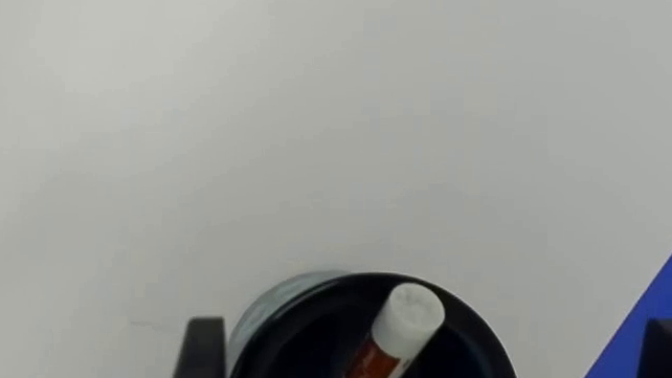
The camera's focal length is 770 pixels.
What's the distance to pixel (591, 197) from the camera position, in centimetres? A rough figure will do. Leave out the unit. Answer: 37
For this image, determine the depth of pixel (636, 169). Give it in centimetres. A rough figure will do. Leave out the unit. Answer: 37
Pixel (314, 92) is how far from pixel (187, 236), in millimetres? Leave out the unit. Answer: 84
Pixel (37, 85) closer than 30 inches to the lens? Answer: yes
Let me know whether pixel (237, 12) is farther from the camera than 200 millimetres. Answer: yes
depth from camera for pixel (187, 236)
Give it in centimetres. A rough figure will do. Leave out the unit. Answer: 33
